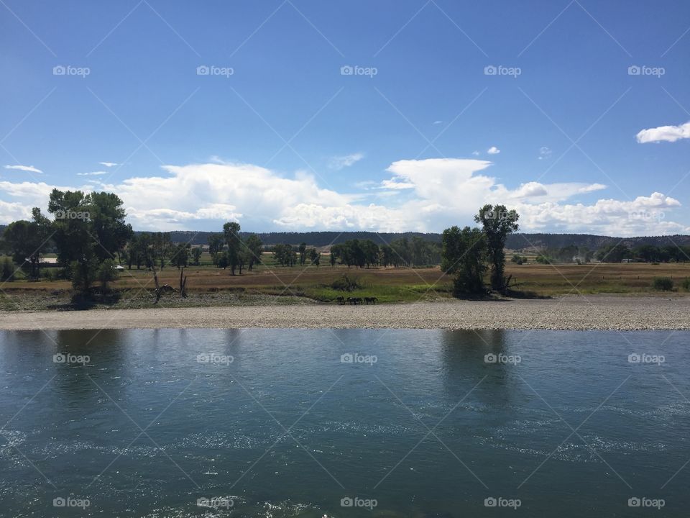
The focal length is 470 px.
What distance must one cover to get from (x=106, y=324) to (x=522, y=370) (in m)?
43.4

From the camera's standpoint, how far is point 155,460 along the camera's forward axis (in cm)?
1834

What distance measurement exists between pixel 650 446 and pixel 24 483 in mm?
24067

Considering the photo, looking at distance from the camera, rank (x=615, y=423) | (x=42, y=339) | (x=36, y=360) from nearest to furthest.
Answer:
(x=615, y=423)
(x=36, y=360)
(x=42, y=339)

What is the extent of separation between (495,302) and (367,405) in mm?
49614

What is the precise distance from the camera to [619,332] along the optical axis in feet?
149

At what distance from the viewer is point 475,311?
5991 cm

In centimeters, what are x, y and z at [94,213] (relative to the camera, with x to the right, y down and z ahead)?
(-3845, -701, 7169)

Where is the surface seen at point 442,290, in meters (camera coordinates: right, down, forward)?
(16.09, 5.17, 77.19)

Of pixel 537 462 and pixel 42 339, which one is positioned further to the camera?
pixel 42 339

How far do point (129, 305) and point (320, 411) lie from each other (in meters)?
50.1

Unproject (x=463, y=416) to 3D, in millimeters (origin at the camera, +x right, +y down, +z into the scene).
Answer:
(5730, 7600, 22500)

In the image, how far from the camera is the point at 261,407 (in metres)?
24.2

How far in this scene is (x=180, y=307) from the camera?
64.1 m

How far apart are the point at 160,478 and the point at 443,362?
2122cm

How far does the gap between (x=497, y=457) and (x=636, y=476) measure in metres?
4.80

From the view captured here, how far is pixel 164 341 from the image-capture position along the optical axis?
4238 centimetres

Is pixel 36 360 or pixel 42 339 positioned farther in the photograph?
pixel 42 339

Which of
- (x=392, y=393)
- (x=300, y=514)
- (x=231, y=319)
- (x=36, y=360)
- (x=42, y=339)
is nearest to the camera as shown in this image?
(x=300, y=514)

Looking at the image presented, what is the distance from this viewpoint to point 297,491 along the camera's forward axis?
16.1 m

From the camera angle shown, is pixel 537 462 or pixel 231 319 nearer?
pixel 537 462

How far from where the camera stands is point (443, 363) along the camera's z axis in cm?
3300

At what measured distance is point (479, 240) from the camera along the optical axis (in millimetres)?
76250
